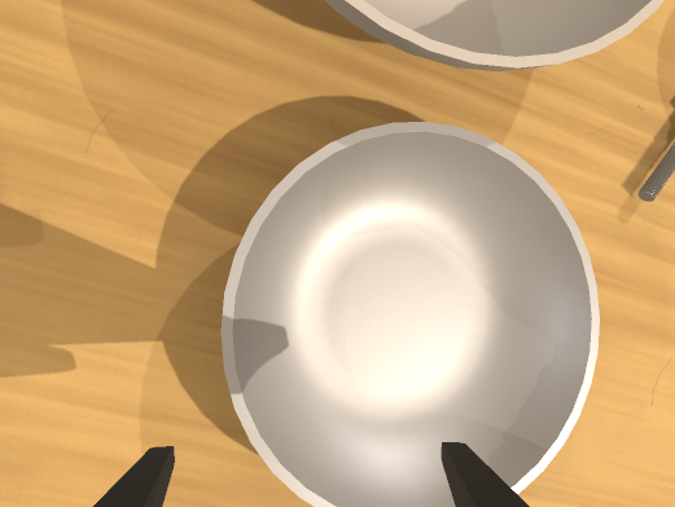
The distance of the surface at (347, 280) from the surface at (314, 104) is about 58 millimeters.
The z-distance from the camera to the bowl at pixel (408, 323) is 183 millimeters.
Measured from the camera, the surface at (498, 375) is 189 millimeters away.
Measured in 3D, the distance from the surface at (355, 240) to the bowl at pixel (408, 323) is 33 millimeters.
